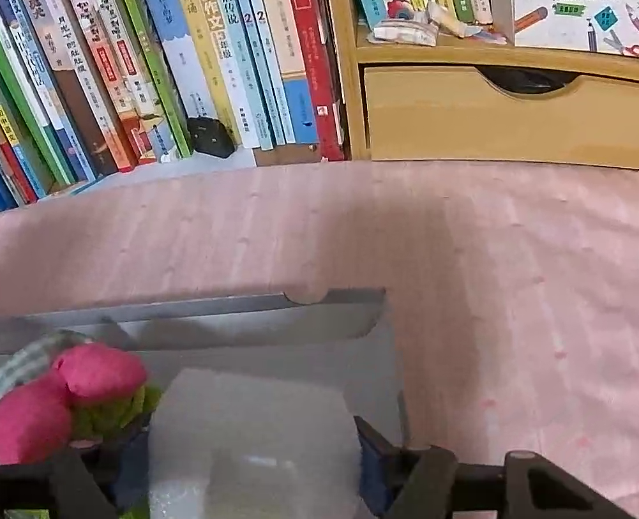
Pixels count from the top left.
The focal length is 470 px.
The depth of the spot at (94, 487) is 67 millimetres.
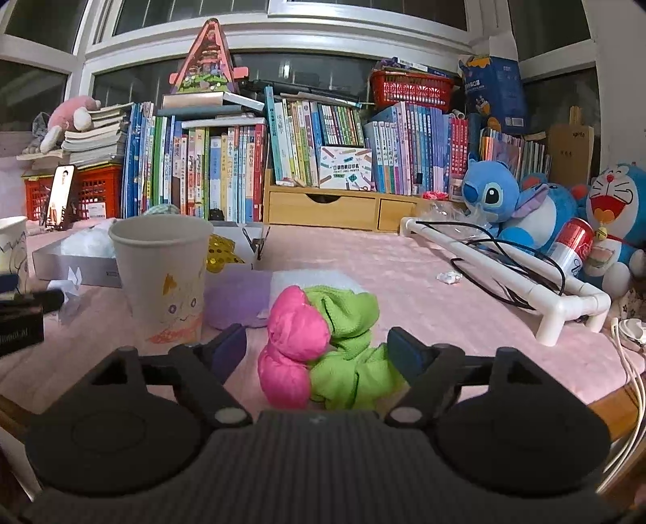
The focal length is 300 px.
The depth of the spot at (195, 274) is 181 millimetres.
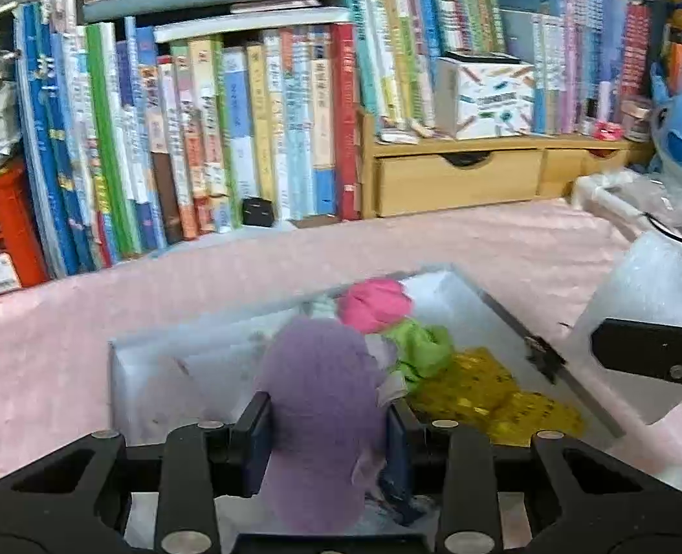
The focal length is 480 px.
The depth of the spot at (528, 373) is 331 millimetres.
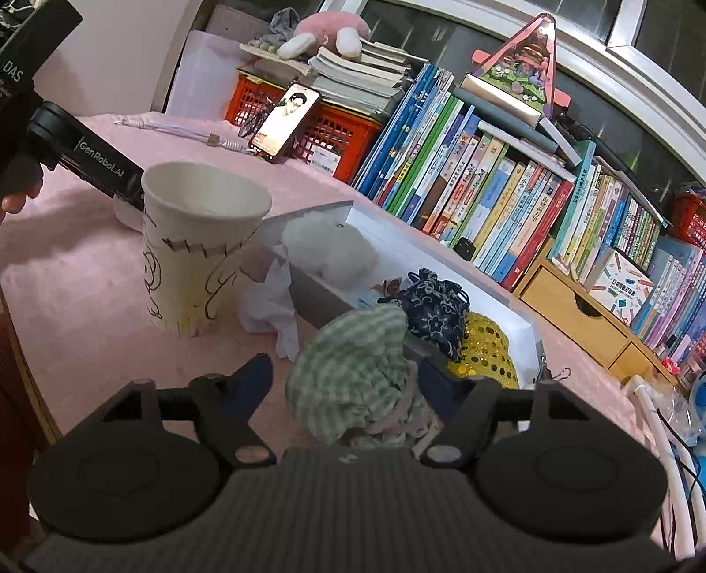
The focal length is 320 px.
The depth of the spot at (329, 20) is 517 millimetres.
